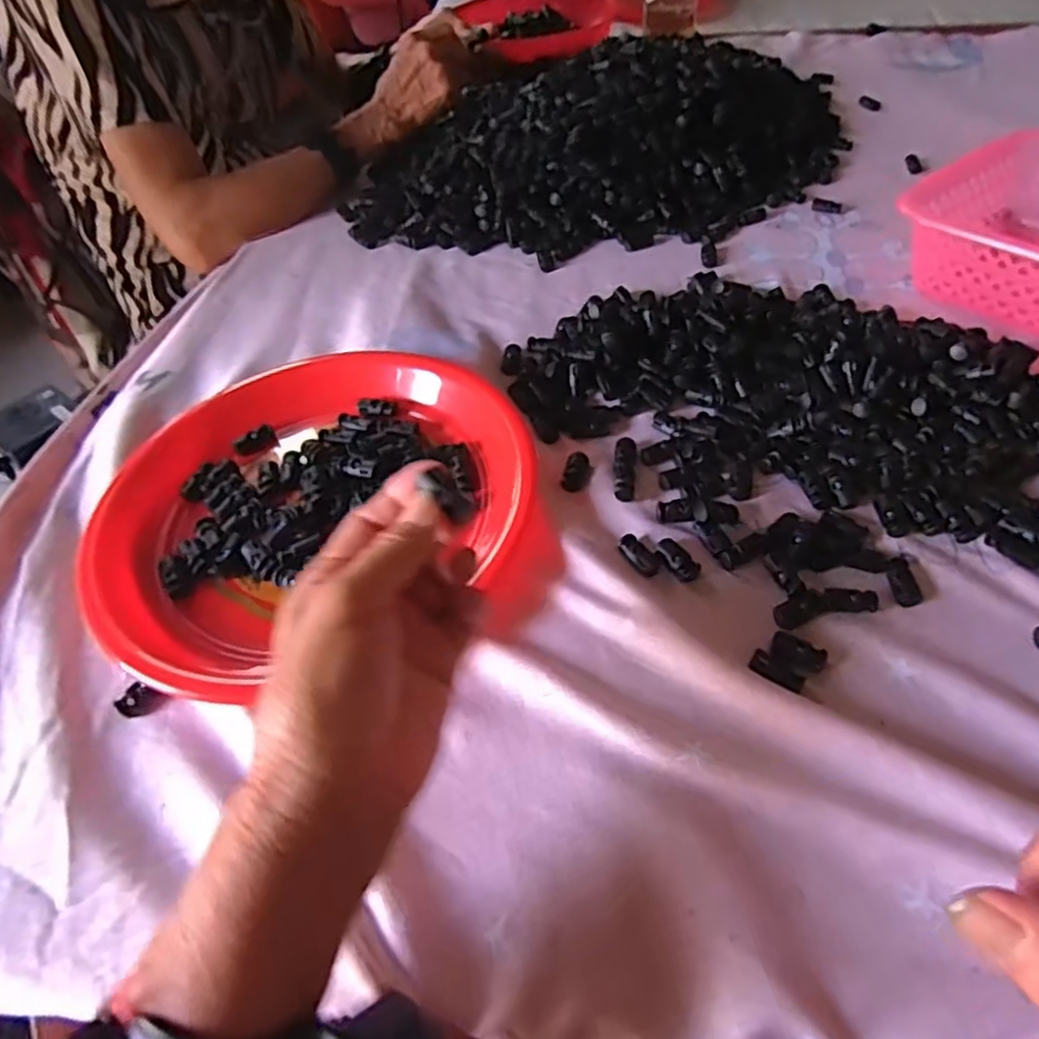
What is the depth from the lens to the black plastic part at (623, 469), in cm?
44.4
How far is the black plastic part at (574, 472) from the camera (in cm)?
44.3
